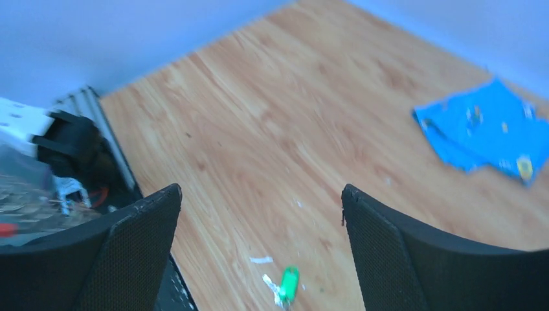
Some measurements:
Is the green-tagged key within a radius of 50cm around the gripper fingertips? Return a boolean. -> true
